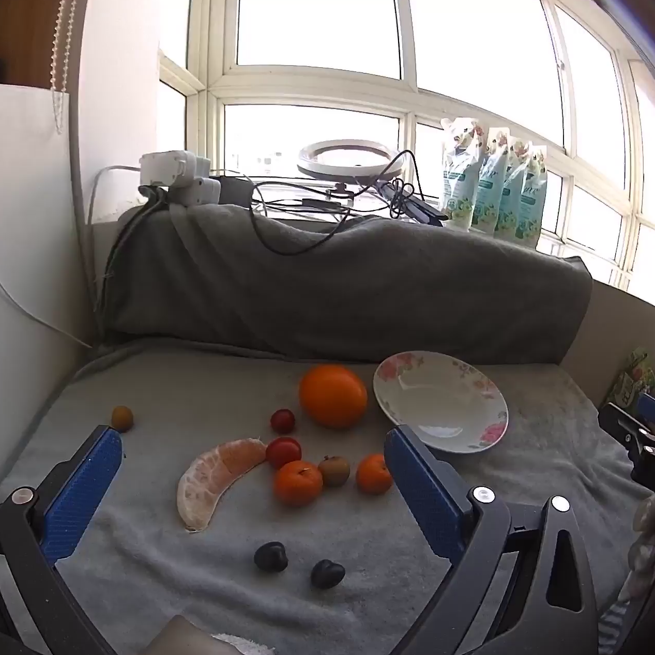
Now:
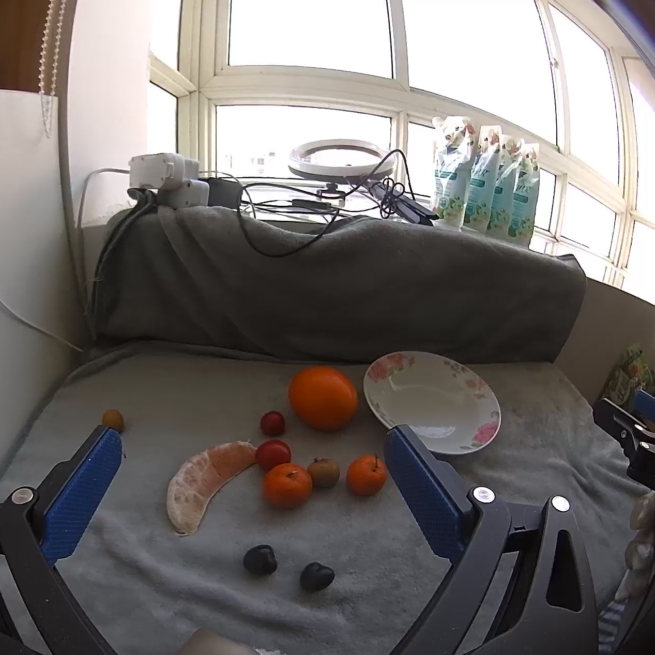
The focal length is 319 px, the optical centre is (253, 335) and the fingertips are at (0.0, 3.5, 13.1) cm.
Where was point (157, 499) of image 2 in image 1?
[166, 496]
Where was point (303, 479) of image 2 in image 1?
[314, 476]
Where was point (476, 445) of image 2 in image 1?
[484, 444]
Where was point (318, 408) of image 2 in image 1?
[328, 407]
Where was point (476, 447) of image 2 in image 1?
[484, 447]
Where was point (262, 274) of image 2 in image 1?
[272, 273]
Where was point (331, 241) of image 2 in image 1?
[342, 240]
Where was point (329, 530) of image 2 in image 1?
[338, 528]
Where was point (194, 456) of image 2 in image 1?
[205, 453]
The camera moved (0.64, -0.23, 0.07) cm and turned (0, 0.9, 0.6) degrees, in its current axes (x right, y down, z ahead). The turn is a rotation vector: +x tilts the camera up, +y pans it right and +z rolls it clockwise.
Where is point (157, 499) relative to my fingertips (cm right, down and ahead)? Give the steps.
Same point in image 1: (166, 496)
Lens distortion: too large to triangulate
Depth by eye ≈ 24.3 cm
Right of the camera ≈ -8.4 cm
Down from the camera ≈ 14.3 cm
Offset = (right, down, depth) − fingertips = (-8.4, 14.3, 24.3) − (0.0, 3.5, 13.1) = (-8.4, 10.8, 11.2) cm
Between the fingers? no
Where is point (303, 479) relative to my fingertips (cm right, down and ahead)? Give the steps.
Same point in image 1: (314, 476)
Lens distortion: small
With the camera's turn undone = (314, 476) rotated by (0, -0.9, -0.6) degrees = (310, 475)
Parallax in x = 310 − 303 = 7 px, too small to triangulate
Depth by eye ≈ 23.8 cm
Right of the camera ≈ 4.1 cm
Down from the camera ≈ 11.7 cm
Offset = (right, down, depth) − fingertips = (4.1, 11.7, 23.8) − (0.0, 3.5, 13.1) = (4.1, 8.2, 10.7) cm
Between the fingers? no
